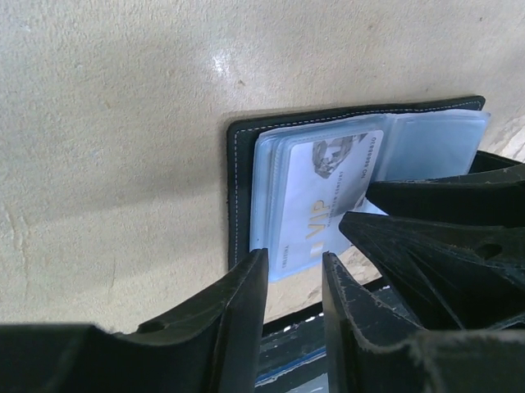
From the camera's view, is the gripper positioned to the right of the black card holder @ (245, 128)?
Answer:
Yes.
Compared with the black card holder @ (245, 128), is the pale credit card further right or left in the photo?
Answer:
Right.
